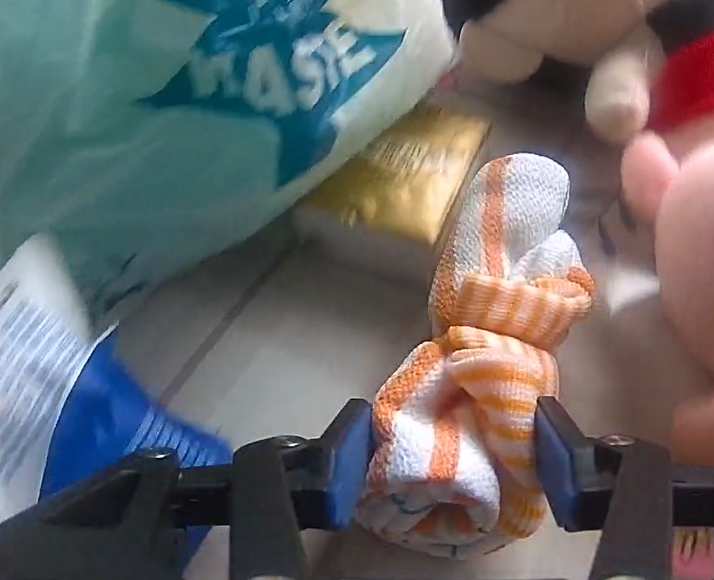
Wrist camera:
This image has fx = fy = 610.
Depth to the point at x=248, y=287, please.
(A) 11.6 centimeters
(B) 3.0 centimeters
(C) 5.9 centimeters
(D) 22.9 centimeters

(D) 22.9 centimeters

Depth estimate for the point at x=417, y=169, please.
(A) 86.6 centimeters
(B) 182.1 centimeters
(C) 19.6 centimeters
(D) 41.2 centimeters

(C) 19.6 centimeters

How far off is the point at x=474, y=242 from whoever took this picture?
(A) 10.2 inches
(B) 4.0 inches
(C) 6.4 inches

(C) 6.4 inches

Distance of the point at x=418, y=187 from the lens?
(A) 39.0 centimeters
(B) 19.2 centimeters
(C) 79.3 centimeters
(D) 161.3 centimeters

(B) 19.2 centimeters

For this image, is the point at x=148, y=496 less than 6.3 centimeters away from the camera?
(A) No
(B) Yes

(A) No

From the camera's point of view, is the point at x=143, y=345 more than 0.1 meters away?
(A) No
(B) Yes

(B) Yes

